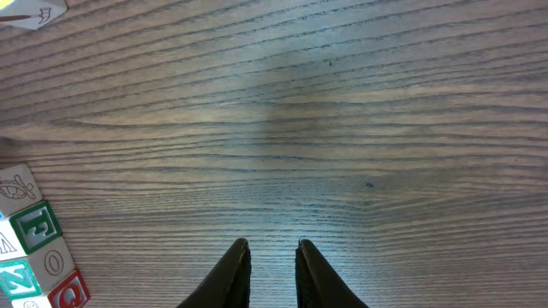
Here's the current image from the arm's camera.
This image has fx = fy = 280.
> Do you know how far the fingertips are from the pale block at (20, 192) (centimetres)?
20.8 centimetres.
